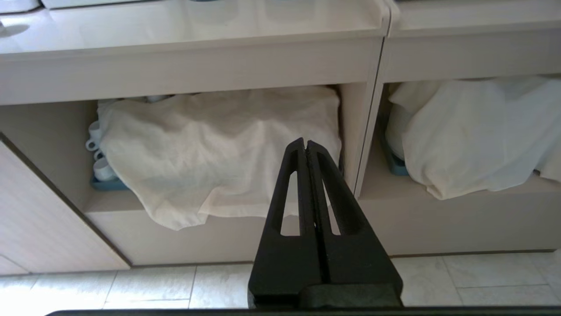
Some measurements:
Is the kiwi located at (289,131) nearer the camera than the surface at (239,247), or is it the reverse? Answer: No kiwi in this image.
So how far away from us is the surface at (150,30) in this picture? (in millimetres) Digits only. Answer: 545
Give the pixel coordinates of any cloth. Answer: (215,153)
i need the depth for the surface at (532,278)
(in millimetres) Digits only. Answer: 1048
